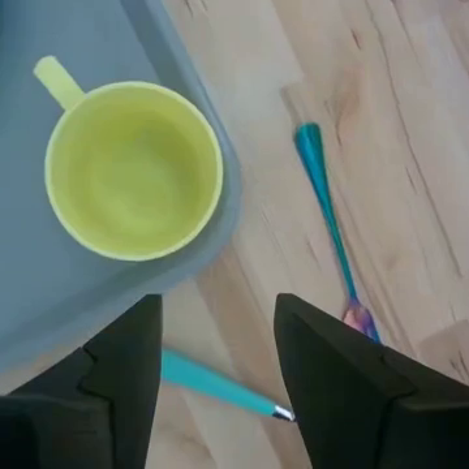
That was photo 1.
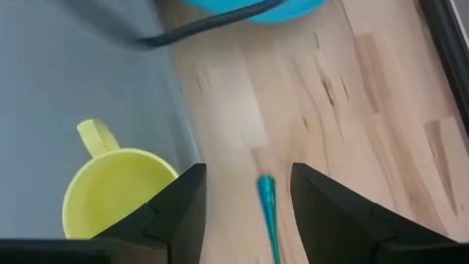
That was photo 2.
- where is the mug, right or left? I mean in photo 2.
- left
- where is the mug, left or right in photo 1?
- left
